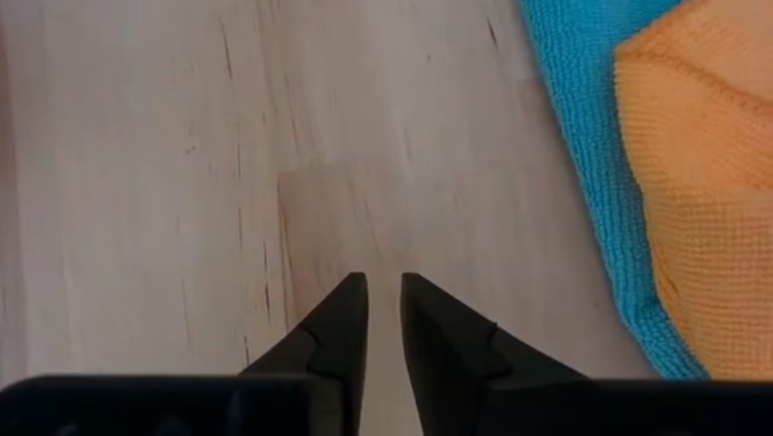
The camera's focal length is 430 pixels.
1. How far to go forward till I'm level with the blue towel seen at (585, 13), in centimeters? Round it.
6 cm
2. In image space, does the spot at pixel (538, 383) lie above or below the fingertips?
below
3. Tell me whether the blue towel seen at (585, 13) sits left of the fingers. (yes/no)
no
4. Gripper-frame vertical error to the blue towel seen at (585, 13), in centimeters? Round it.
up: 7 cm
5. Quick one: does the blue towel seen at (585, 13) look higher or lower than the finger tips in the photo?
higher
